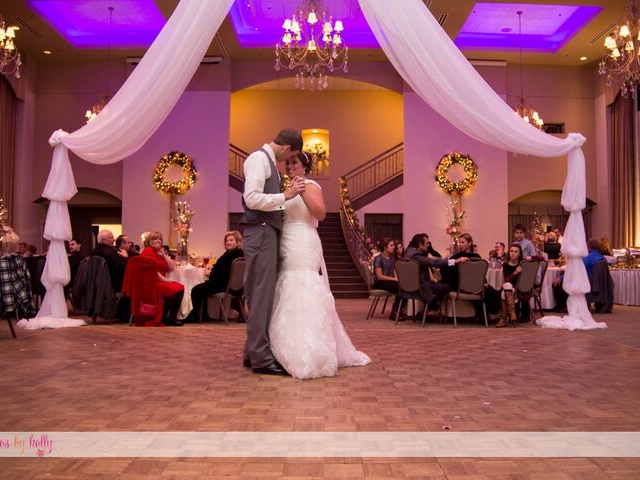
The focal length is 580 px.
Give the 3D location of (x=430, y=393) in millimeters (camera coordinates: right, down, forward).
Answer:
(648, 901, 3404)

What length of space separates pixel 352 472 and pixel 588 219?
14811 millimetres

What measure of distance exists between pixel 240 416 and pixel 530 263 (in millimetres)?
5420

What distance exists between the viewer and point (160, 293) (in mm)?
6931

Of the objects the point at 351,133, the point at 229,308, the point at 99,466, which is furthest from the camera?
the point at 351,133

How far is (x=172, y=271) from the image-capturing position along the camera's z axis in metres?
7.49

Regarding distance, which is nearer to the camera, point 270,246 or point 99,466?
point 99,466

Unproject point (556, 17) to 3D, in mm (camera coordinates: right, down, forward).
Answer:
(5097, -4797, 12511)

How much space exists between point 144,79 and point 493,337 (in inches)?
172

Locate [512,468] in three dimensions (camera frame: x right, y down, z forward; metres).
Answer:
(0.71, 0.85, 2.15)

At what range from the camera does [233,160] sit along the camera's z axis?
15.9 meters

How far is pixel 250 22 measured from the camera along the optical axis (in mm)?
12687

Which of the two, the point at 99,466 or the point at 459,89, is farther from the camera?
the point at 459,89

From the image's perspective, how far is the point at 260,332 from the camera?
12.9 feet

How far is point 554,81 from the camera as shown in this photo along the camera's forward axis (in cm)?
1480

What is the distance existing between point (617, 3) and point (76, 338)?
37.2 ft

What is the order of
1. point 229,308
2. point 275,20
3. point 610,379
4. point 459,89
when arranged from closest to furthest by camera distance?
point 610,379 → point 459,89 → point 229,308 → point 275,20

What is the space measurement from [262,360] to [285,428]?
1310 mm

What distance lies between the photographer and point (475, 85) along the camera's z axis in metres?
5.31

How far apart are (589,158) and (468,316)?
9.21 meters

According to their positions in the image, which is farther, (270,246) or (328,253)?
(328,253)

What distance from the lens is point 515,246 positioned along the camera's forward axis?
7.98 metres

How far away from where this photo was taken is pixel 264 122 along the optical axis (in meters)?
17.2
